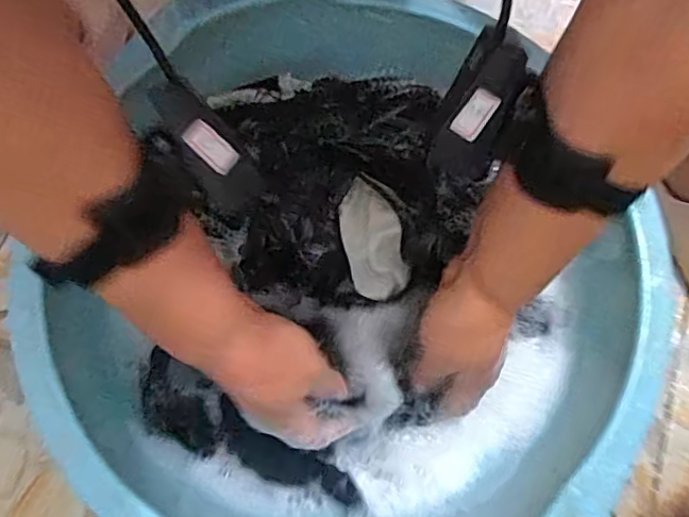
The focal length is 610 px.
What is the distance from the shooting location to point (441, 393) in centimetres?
42.0

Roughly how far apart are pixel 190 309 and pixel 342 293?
0.150m

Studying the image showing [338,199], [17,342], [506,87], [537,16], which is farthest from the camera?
[537,16]

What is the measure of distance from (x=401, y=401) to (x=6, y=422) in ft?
1.095

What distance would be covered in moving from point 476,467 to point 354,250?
181mm

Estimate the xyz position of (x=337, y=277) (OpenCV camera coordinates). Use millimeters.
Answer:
(-5, 13, 432)

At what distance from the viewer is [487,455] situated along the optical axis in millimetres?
439

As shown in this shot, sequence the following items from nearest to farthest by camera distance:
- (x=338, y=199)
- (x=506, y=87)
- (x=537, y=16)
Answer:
(x=506, y=87) < (x=338, y=199) < (x=537, y=16)

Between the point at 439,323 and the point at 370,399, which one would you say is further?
the point at 370,399

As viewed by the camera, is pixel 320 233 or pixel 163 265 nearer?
pixel 163 265

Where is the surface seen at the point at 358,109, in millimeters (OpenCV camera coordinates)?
(10, -107, 435)

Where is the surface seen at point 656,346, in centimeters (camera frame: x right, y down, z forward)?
(18.8, 5.3, 36.8)

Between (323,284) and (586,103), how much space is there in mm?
223

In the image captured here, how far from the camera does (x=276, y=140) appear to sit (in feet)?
1.375

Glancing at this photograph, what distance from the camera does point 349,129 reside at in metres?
0.428

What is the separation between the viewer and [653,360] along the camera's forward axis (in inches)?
14.39

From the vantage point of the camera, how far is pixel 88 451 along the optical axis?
34.2 cm

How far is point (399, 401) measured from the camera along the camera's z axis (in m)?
0.422

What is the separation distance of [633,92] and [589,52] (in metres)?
0.027

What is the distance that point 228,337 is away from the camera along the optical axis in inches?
12.68

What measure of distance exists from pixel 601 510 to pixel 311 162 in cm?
27.4

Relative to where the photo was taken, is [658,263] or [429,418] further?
[429,418]

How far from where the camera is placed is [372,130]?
424 mm
